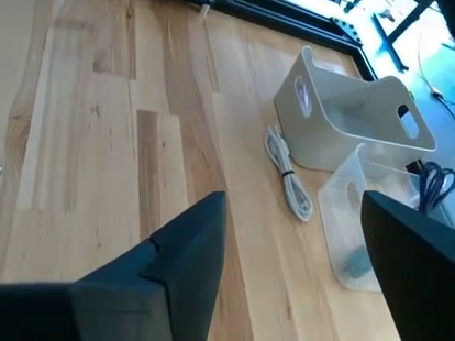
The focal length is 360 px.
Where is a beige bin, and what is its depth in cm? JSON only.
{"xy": [341, 111], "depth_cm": 54.7}
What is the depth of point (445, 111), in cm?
299.9
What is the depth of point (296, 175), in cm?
42.5
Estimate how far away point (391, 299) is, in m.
0.087
